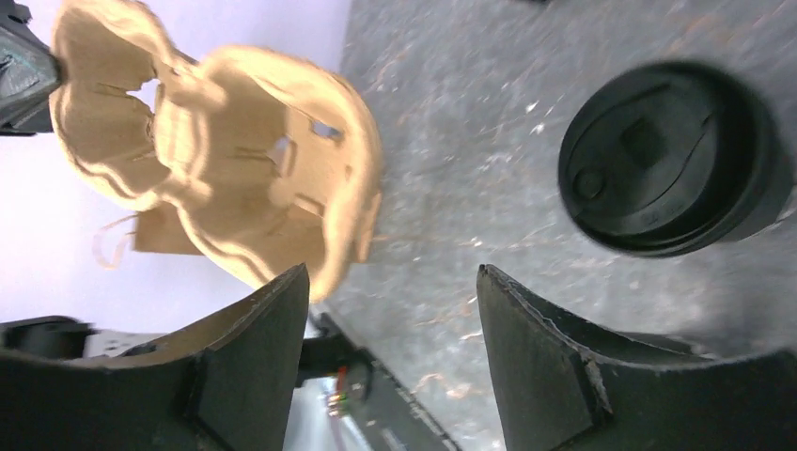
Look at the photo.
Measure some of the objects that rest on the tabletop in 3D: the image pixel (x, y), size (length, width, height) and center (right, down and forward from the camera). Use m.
- black round container: [665, 159]; [0.080, 0.076, 0.123]; [0.155, -0.023, 0.207] m

